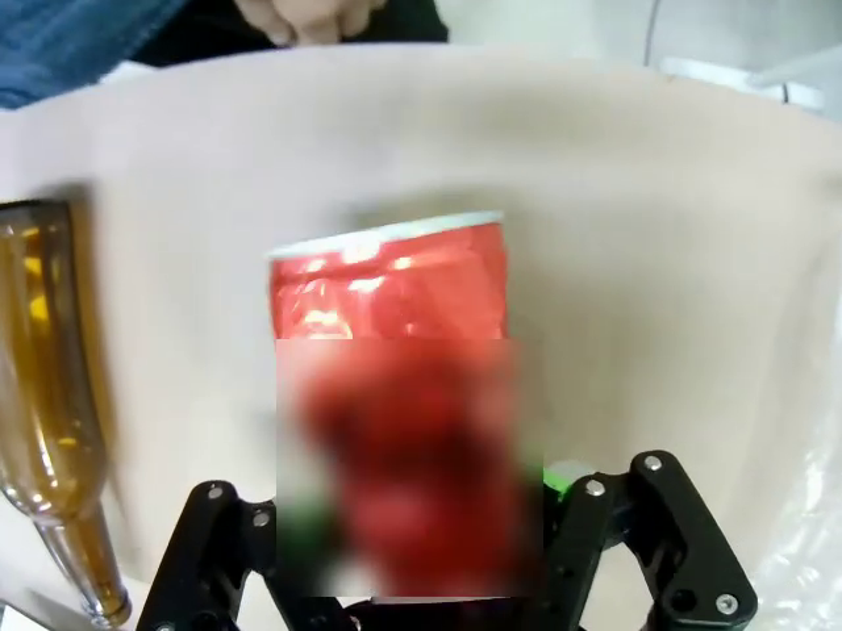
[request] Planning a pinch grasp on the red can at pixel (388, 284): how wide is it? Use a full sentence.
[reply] Measured across, the red can at pixel (388, 284) comes to 4.7 centimeters.
